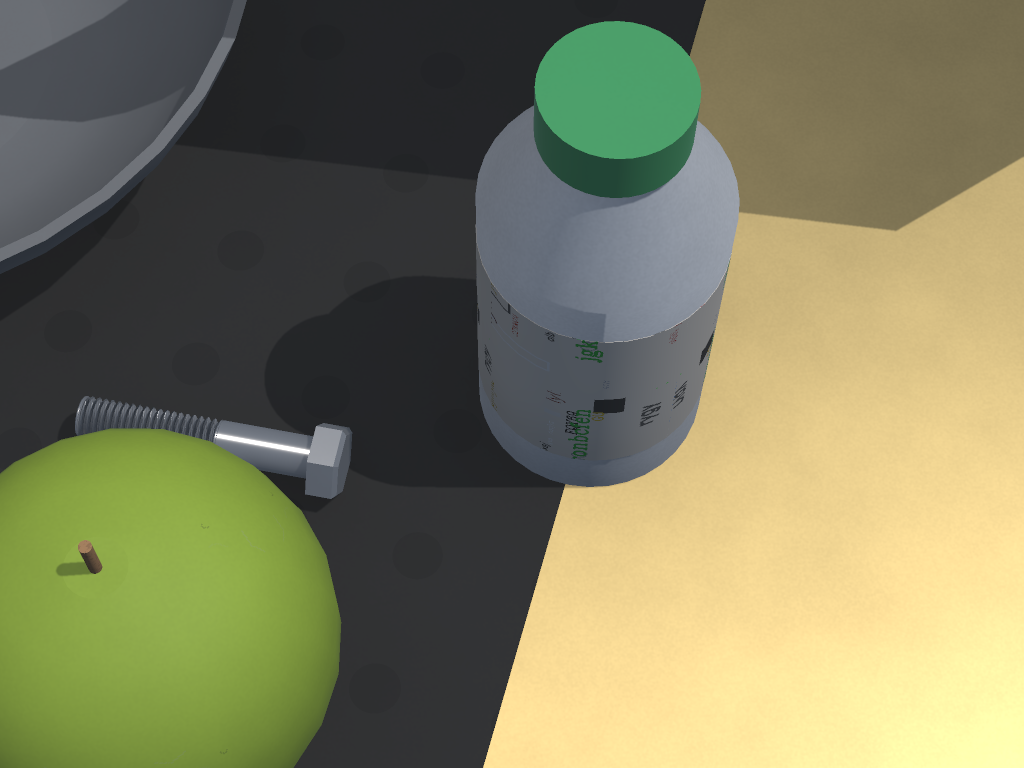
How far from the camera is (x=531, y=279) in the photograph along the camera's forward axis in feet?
1.22

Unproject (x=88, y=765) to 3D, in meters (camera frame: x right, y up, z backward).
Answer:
(-0.077, -0.069, -0.352)

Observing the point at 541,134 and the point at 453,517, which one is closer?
the point at 541,134

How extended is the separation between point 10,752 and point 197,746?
0.03 m

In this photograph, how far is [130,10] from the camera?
494mm

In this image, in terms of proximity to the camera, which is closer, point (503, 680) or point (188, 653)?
point (188, 653)

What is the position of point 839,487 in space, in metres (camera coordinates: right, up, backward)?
(0.075, -0.024, -0.447)

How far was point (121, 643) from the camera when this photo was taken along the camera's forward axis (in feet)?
1.15

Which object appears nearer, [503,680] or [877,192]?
[503,680]

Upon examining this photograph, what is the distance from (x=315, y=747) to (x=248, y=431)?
2.85 inches

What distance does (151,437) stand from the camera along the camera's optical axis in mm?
381

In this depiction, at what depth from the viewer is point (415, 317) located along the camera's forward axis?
1.529 feet

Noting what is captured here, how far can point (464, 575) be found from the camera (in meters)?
0.44

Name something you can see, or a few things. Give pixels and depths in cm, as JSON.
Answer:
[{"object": "bolt", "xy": [241, 439], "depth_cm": 43.8}]

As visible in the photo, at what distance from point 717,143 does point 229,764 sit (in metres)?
0.15

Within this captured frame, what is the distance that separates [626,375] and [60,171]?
162mm

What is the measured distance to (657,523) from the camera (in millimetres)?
443

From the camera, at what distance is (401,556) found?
17.27 inches
